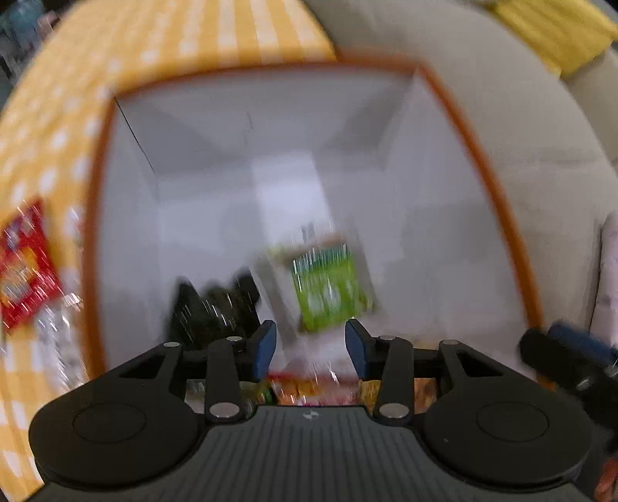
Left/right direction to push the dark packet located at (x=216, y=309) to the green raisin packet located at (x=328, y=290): right.
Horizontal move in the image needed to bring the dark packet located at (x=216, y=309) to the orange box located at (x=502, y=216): right.
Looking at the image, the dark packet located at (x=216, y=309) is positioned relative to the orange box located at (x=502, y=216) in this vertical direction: down.
